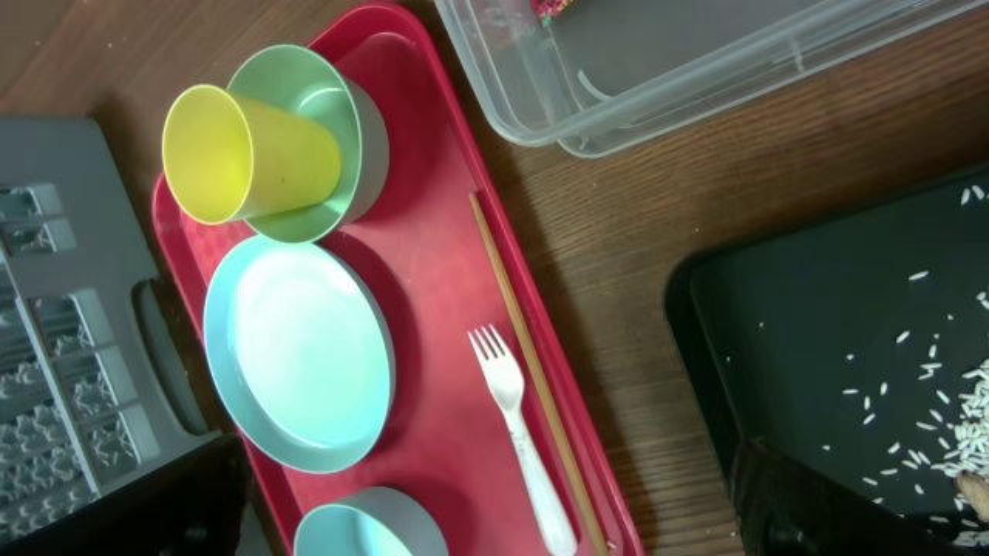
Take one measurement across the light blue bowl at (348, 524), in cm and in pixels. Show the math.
Real size ~ 9.5 cm
Opposite edges: (302, 521), (433, 521)
Size in the image = 433 - 302 = 131 px
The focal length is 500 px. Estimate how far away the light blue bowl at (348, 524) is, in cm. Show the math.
Distance from the camera = focal length * real size / size in the image = 500 * 9.5 / 131 = 36.3 cm
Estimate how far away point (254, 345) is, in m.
0.407
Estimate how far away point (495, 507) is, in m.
0.338
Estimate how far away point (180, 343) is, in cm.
45.4
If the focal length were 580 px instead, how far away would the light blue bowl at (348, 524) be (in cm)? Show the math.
Distance from the camera = focal length * real size / size in the image = 580 * 9.5 / 131 = 42.1 cm
